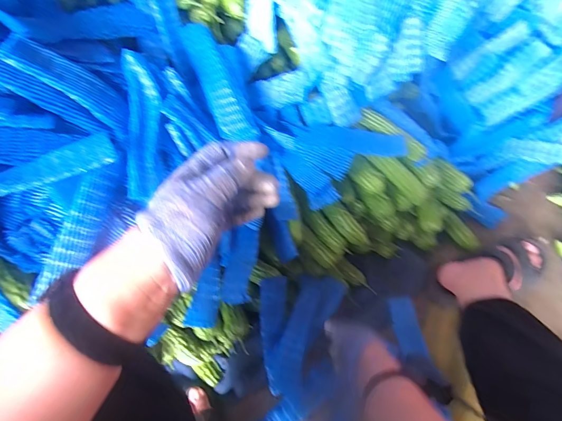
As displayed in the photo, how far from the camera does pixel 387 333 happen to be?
730 millimetres

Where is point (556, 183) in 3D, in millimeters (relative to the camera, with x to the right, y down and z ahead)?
(732, -71, 885)

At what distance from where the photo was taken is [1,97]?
43.7cm

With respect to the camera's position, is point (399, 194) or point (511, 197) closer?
point (399, 194)

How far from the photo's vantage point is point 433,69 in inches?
36.54

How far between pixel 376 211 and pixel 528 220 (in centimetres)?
47.0

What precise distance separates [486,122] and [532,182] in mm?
232

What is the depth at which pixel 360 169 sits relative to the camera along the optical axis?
0.733 meters

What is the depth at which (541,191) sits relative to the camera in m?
0.897

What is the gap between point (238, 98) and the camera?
2.005 feet

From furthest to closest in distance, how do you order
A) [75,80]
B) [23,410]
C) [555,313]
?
[555,313], [75,80], [23,410]

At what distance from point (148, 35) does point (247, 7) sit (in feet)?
0.662

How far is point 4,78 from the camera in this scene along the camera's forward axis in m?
0.421

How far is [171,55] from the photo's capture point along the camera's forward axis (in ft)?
2.130

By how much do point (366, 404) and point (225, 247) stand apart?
0.339 meters

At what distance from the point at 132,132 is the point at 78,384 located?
0.382 meters

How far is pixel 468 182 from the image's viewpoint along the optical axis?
779 mm

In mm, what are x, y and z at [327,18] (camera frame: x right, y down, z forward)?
(87, -359, 625)

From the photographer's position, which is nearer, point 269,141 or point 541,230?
point 269,141

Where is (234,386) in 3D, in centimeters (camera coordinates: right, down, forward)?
(-9.5, 35.9, 68.1)

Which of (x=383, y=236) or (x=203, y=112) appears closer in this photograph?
(x=203, y=112)

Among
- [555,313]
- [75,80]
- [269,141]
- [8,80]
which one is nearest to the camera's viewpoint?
[8,80]

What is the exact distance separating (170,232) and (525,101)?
98.1 centimetres
